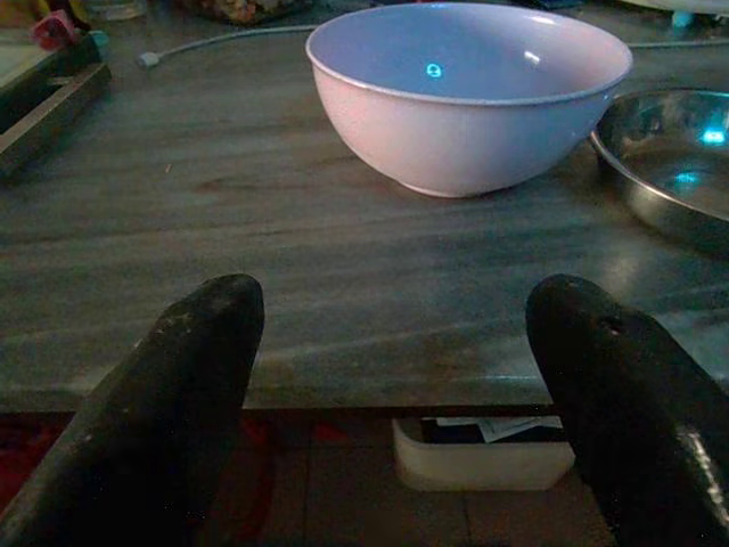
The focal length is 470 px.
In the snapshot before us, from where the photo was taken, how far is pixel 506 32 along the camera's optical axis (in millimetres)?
254

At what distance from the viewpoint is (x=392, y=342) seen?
0.16m

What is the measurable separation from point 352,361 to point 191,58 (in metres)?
0.33

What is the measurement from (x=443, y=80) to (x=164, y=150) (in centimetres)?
16.0

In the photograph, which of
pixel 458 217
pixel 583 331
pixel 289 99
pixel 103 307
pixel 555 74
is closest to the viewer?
pixel 583 331

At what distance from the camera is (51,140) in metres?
0.26

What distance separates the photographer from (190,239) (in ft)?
0.65

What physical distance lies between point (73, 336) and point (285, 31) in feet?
1.21

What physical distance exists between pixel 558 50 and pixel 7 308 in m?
0.28

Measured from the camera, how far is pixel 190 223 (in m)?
0.21

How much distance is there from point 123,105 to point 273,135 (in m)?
0.12

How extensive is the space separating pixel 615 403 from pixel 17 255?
221mm

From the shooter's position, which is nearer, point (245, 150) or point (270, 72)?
point (245, 150)

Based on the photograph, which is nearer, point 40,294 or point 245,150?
point 40,294

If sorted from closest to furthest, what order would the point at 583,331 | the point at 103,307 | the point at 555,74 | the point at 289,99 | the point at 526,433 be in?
the point at 583,331, the point at 103,307, the point at 555,74, the point at 289,99, the point at 526,433

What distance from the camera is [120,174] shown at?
0.24m

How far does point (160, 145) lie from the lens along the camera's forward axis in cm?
26.2

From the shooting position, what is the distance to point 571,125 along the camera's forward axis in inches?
6.86

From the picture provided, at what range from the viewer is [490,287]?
17.8 cm

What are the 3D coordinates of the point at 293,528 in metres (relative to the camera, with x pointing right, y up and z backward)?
(-0.123, -0.413, -0.753)

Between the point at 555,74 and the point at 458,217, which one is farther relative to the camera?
the point at 555,74

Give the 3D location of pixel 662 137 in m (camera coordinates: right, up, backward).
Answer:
(0.155, 0.072, -0.244)

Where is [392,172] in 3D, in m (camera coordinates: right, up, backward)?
(0.010, 0.045, -0.207)
